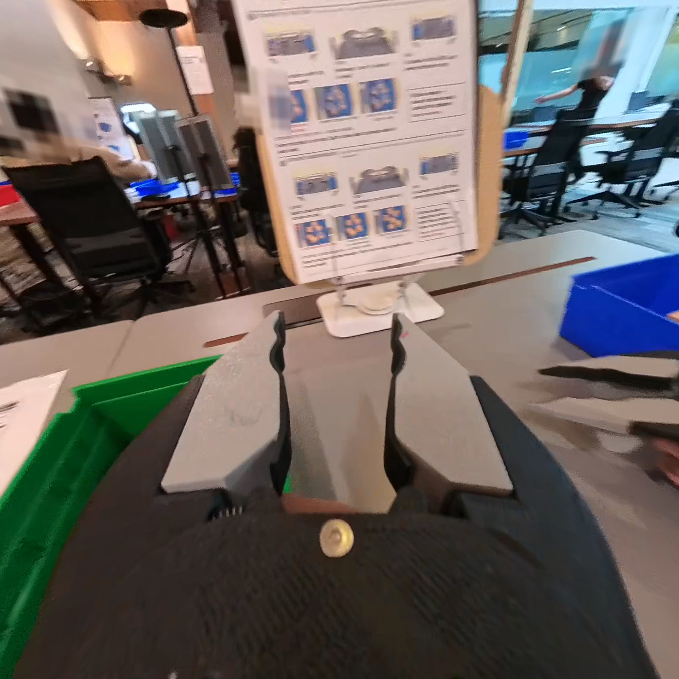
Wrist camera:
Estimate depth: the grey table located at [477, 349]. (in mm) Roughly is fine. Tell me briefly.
It's roughly 460 millimetres from the lens.
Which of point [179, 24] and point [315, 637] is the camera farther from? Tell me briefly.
Point [179, 24] is further.
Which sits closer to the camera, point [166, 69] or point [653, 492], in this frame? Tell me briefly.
It's point [653, 492].
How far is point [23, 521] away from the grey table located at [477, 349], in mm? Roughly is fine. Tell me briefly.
Around 543 millimetres.
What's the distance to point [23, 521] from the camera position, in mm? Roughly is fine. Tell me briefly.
The depth is 224 millimetres.
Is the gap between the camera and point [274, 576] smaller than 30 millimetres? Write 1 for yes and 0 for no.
0
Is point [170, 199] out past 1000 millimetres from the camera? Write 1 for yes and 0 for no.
1
